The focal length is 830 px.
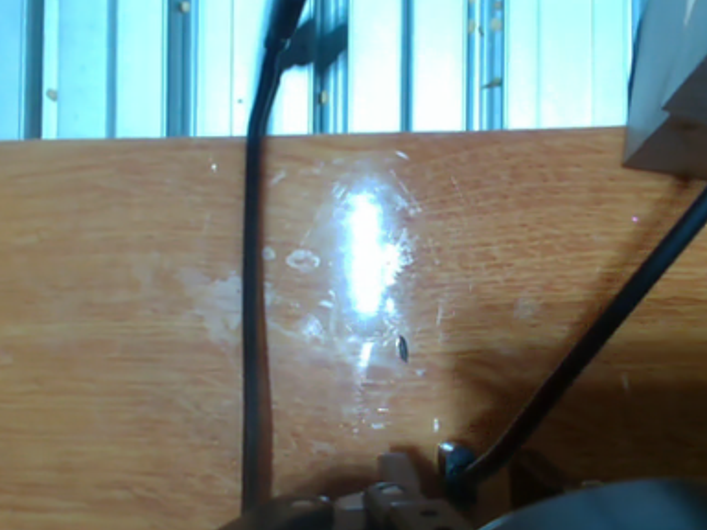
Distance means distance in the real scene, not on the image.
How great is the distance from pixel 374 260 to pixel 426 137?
1.53 inches

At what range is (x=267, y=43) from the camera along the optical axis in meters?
0.25

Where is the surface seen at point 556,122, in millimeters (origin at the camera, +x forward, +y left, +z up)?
(245, -59, 41)

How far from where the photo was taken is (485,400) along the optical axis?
0.780 feet

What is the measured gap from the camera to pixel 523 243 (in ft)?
0.79

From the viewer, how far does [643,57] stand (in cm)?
23.3

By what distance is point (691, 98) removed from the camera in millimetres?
179

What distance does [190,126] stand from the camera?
25.2cm

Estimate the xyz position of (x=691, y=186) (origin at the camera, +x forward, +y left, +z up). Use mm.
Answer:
(238, -94, 22)

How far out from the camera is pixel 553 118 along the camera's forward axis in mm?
245

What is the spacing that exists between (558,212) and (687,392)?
0.06 m

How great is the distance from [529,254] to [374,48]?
0.250ft

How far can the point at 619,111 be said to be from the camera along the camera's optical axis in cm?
24.4

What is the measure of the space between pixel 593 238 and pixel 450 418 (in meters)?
0.07

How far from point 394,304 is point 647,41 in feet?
0.33

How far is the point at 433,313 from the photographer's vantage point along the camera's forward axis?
240 mm

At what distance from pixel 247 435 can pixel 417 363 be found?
0.05 metres

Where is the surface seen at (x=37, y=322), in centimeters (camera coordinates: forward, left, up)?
(24.9, 9.6, -1.8)
